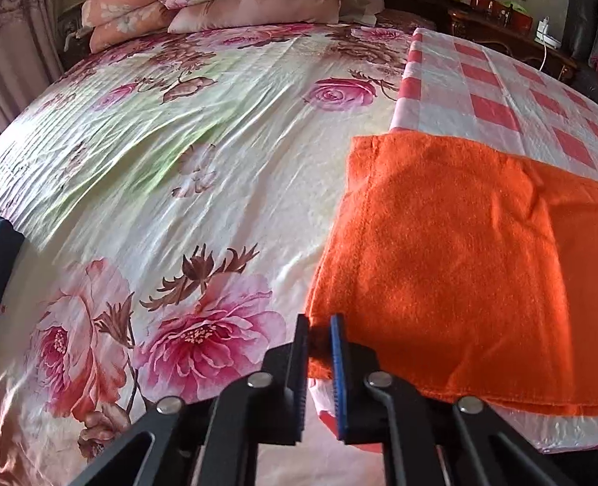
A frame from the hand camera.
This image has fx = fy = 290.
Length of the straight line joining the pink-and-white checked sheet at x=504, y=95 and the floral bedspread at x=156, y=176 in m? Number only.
0.474

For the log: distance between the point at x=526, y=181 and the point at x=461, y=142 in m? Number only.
0.060

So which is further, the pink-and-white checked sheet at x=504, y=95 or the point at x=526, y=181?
pink-and-white checked sheet at x=504, y=95

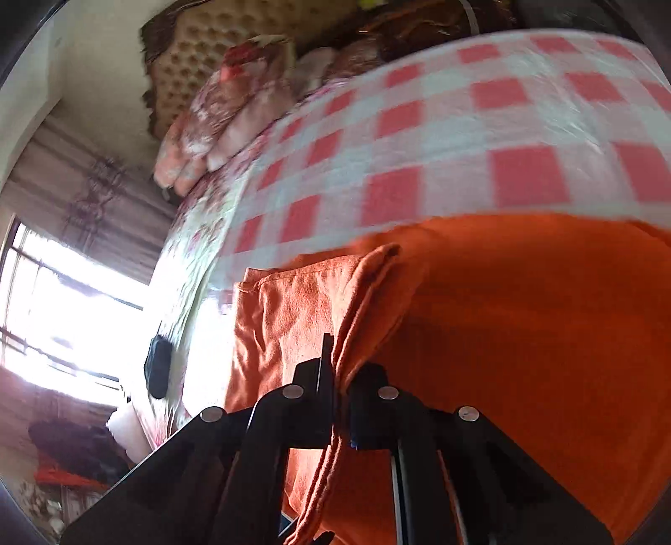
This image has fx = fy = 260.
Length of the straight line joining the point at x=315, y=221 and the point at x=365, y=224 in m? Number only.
0.065

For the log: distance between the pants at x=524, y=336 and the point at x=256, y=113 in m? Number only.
1.092

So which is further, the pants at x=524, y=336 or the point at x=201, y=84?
point at x=201, y=84

